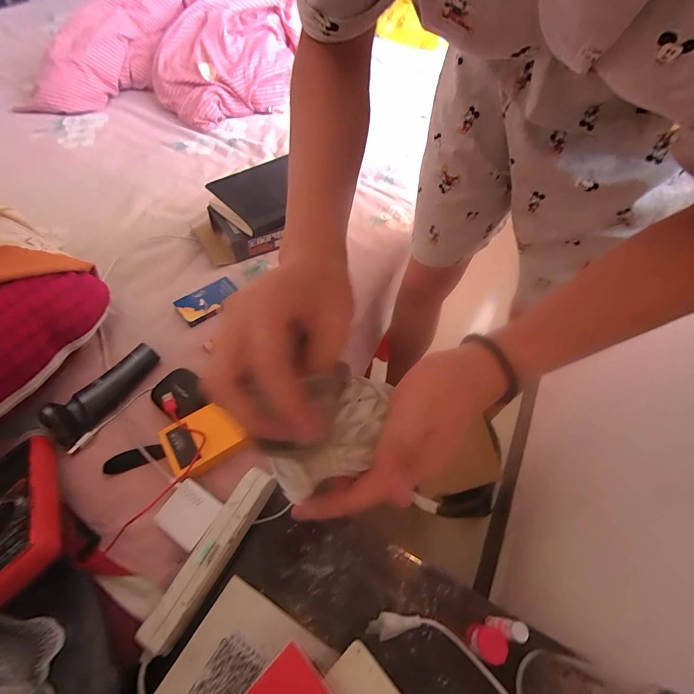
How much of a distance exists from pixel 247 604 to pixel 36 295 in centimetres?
45.6

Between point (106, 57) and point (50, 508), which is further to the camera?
point (106, 57)

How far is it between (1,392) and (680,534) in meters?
0.853

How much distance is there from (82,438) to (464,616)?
51.7cm

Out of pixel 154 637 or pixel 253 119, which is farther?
pixel 253 119

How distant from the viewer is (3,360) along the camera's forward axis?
0.406 metres

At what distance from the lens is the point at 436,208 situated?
0.539 meters

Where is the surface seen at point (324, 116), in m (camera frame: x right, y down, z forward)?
(-0.020, -0.205, 0.315)

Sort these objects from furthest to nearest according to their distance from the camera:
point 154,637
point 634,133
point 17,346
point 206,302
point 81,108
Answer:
point 81,108 > point 206,302 > point 17,346 > point 634,133 > point 154,637

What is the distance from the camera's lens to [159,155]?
0.892m

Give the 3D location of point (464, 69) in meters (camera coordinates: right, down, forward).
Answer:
(0.142, -0.334, 0.428)

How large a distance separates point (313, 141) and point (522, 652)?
562mm

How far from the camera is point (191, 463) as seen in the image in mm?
431

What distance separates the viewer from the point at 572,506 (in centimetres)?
63.0

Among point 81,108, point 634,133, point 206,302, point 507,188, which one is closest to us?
point 634,133

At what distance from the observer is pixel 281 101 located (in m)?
0.984

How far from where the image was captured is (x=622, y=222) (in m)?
0.433

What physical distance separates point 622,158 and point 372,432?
1.406ft

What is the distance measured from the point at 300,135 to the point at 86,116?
95.7cm

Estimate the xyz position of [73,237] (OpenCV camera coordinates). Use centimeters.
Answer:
(-52.4, -21.0, 68.0)

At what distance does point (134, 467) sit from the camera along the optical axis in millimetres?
455

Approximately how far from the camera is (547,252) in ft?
1.668

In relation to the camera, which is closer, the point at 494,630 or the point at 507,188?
the point at 494,630
